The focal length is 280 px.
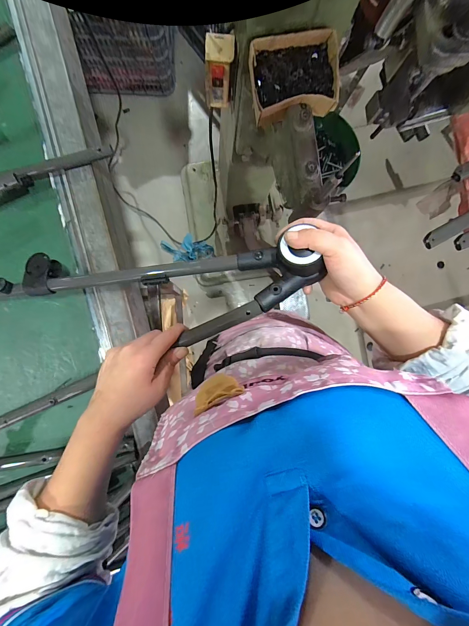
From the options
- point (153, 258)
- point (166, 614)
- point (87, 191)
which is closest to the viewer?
point (166, 614)

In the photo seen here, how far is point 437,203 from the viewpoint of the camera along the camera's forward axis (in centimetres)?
71.2

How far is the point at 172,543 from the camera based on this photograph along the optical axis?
168 mm

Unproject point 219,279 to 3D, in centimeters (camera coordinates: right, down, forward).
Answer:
(-7.0, -15.7, 130.1)

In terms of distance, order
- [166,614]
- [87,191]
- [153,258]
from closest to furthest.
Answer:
[166,614]
[87,191]
[153,258]

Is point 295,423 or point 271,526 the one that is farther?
point 295,423

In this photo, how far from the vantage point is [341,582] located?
0.456ft

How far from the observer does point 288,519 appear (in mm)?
156

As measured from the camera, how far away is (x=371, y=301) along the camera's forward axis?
301mm

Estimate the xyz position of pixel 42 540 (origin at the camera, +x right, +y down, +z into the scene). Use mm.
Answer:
(-180, 212, 260)

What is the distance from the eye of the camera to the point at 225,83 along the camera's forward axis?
0.519 meters

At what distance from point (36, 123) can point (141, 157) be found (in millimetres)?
962

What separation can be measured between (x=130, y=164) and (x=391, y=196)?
1.307 metres

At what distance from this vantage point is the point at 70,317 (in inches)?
18.89

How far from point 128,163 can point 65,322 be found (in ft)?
3.726

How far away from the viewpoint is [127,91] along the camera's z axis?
4.176 feet

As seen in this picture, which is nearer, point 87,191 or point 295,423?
point 295,423

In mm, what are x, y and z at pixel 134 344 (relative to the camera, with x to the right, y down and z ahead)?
(-112, 36, 313)

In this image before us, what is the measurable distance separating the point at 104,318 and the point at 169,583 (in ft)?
1.295

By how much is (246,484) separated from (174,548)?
0.055m

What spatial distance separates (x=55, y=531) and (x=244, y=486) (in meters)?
0.219

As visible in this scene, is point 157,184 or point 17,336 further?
point 157,184

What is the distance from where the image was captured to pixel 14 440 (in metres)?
0.481
